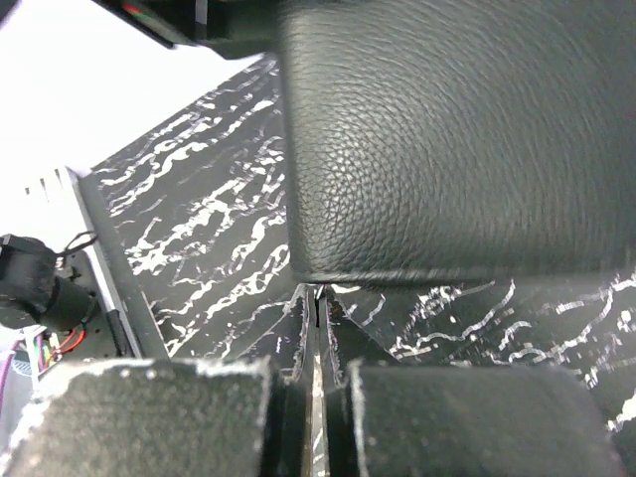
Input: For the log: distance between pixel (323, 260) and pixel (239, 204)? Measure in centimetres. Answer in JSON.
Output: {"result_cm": 46.7}
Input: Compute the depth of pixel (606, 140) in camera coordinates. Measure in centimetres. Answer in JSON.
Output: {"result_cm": 9.2}
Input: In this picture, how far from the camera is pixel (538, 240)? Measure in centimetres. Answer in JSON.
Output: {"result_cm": 9.5}
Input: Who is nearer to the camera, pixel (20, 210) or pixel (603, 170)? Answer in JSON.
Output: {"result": "pixel (603, 170)"}
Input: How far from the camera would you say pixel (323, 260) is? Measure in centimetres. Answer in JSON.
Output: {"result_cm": 10.6}
